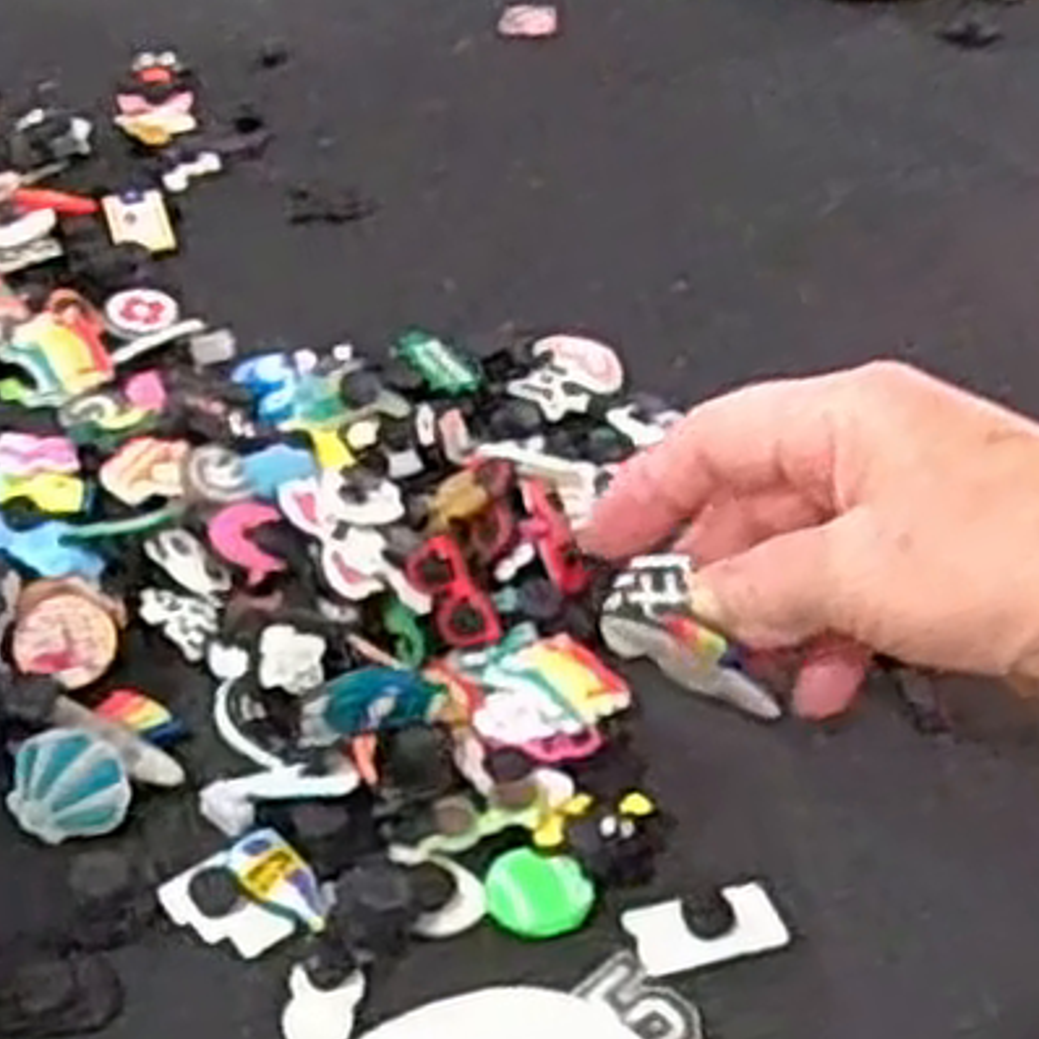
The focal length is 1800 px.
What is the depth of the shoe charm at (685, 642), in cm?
42.2
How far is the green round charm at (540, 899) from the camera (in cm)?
39.7
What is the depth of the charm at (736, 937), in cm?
39.7
